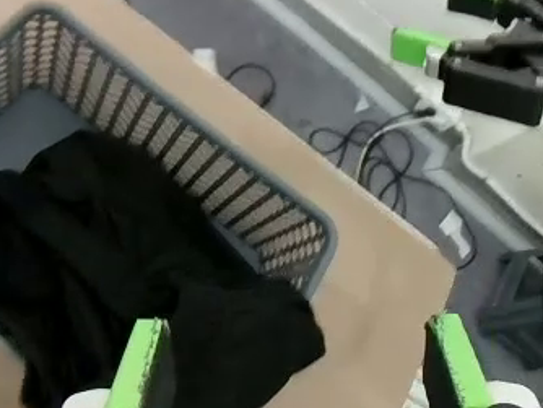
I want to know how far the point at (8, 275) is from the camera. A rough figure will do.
About 42 centimetres.
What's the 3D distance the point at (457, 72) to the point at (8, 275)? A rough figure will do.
~35 centimetres
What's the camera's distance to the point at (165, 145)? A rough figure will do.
Depth: 48 centimetres.
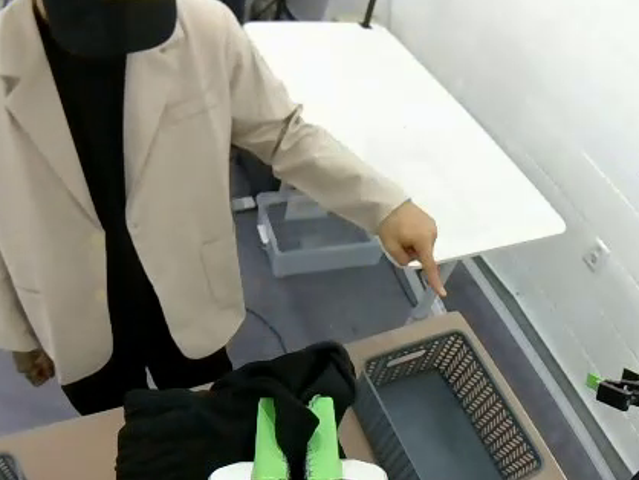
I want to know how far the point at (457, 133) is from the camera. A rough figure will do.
About 167 centimetres.
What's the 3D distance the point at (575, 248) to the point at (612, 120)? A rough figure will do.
~53 centimetres
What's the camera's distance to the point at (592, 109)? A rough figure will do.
Depth: 181 centimetres.
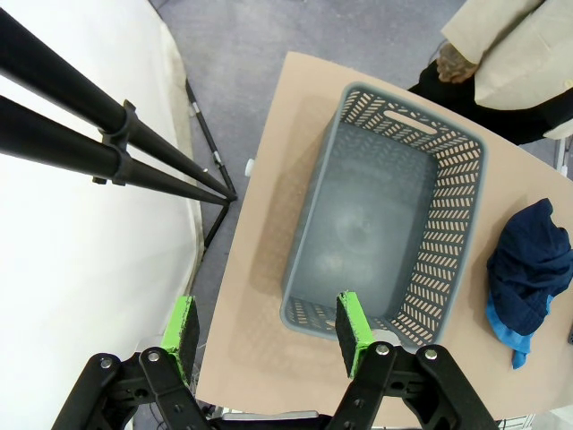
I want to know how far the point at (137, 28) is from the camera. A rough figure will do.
About 94 centimetres.
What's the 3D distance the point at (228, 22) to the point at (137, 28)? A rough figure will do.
~55 centimetres
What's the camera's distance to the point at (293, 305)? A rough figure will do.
Depth: 44 centimetres.
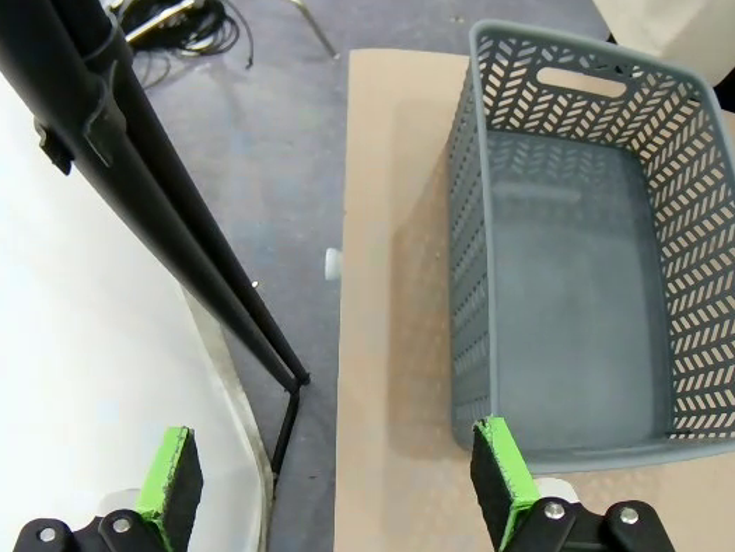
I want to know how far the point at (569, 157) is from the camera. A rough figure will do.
About 45 centimetres.
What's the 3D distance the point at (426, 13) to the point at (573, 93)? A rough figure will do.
~151 centimetres
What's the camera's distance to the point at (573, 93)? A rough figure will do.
Depth: 39 centimetres.
